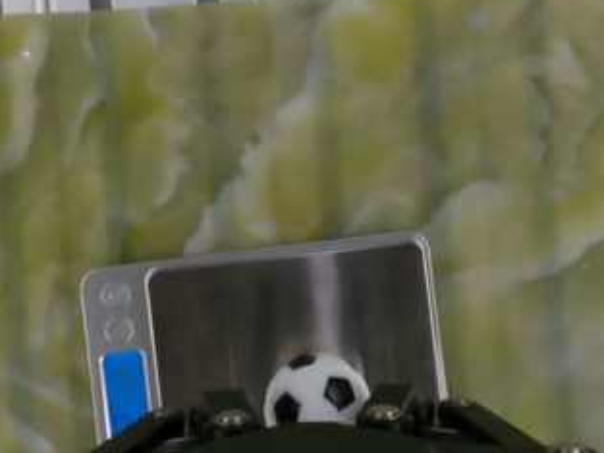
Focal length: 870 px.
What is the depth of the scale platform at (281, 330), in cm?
31.5
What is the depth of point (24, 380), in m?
0.326
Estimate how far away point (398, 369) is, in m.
0.314
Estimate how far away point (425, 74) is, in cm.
32.6
